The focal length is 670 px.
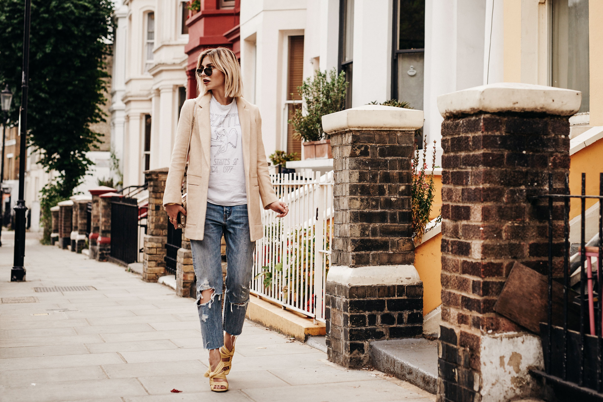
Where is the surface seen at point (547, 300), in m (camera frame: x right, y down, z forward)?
(1.27, 0.51, 3.49)

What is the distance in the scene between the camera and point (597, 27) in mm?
6273

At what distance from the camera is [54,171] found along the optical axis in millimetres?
35031

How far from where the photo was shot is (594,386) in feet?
10.2

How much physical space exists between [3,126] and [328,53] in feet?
58.1

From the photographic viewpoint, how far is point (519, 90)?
3389 mm

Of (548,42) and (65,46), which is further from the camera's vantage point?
(65,46)

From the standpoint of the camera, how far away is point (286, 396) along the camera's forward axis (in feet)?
13.6

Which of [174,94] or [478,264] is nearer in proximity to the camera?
[478,264]

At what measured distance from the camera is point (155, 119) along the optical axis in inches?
876

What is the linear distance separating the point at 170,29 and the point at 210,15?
5.20m

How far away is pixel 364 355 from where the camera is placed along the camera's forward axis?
16.0ft

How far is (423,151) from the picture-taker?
217 inches

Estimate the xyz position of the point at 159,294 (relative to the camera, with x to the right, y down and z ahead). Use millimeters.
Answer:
(-2029, 1332, 9633)

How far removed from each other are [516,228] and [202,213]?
74.9 inches

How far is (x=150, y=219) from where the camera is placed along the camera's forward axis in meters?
11.0

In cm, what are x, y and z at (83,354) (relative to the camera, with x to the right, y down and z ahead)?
(-175, 123, 543)

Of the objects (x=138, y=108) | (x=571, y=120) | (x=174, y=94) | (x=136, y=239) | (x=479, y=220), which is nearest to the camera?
(x=479, y=220)

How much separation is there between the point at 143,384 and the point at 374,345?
1.62 metres

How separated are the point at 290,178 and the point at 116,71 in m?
24.1

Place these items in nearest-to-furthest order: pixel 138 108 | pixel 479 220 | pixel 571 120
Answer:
pixel 479 220 < pixel 571 120 < pixel 138 108

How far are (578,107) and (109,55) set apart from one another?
27.2 metres

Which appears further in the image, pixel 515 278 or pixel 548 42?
pixel 548 42
